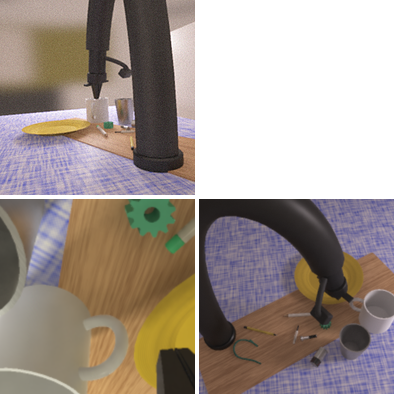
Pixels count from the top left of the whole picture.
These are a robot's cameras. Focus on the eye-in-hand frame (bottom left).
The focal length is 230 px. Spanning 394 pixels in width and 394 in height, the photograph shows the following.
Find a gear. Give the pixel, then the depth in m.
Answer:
(154,217), 0.155 m

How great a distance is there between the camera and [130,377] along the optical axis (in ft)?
0.96

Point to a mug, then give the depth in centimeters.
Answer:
[45,351], 15.0 centimeters

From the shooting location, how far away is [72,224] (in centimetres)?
17.1

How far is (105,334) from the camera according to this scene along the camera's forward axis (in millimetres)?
243

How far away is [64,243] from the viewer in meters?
0.18

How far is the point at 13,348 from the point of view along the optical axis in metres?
0.15

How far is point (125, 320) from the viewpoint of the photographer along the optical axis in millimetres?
230

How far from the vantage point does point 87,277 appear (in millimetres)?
201

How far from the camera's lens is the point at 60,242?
184 mm
